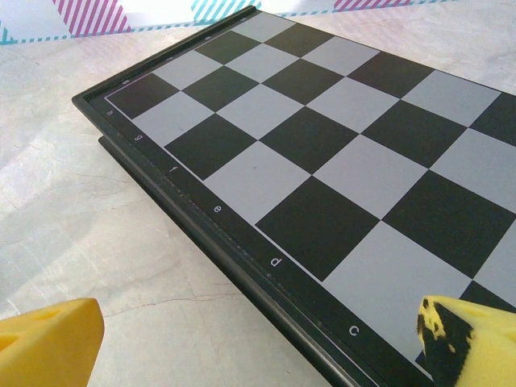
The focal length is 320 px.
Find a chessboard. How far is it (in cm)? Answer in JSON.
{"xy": [322, 137], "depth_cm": 17.6}
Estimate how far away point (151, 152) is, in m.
0.185
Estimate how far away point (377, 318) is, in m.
0.115
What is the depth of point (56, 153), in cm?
26.0
